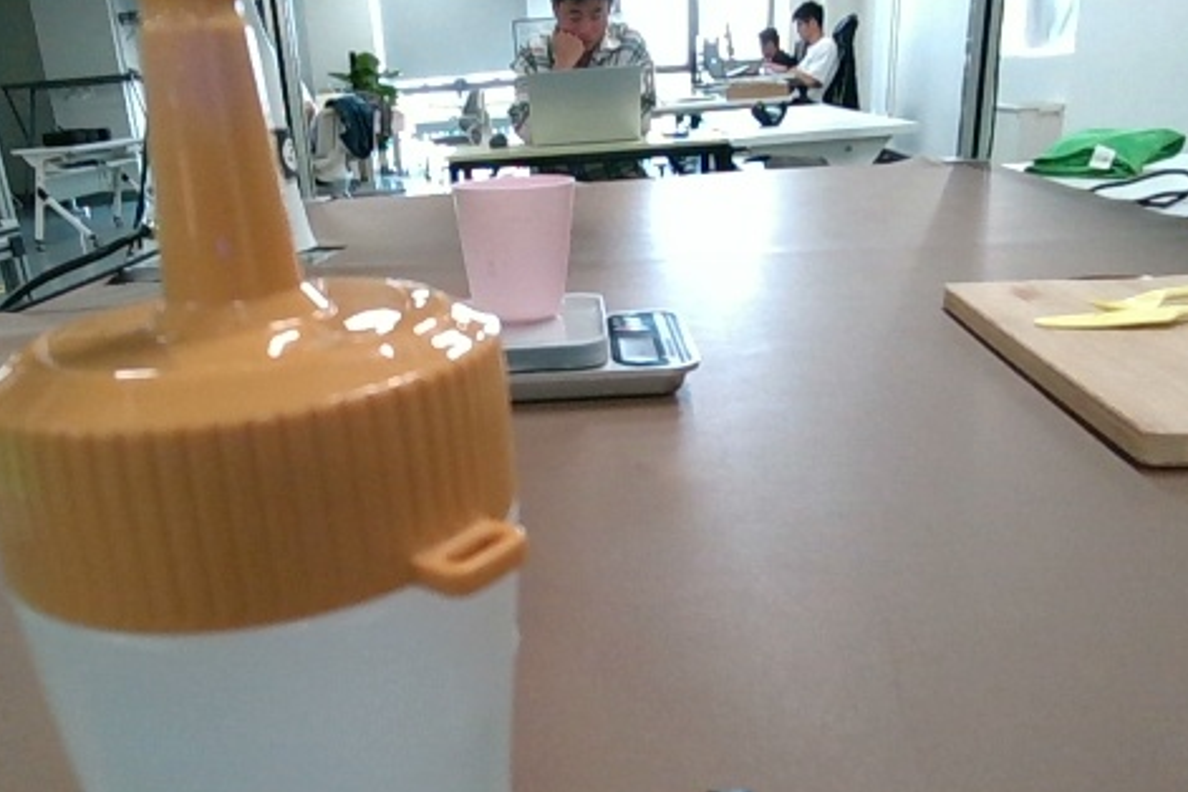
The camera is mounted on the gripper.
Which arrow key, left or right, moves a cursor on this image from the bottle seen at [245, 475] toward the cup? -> Right.
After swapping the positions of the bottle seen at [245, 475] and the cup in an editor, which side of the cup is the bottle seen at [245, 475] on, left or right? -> Right.
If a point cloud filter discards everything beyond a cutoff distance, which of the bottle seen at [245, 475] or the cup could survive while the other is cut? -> The bottle.
